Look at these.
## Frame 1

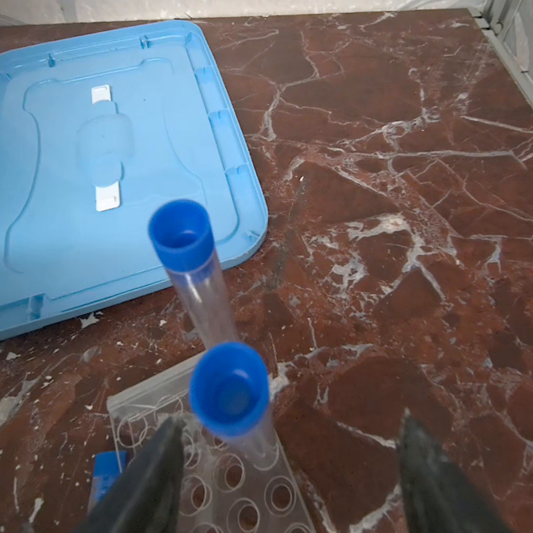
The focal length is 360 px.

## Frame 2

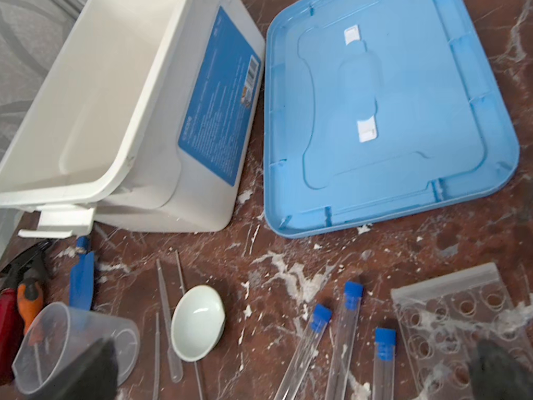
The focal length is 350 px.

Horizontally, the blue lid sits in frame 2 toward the right.
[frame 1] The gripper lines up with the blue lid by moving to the left.
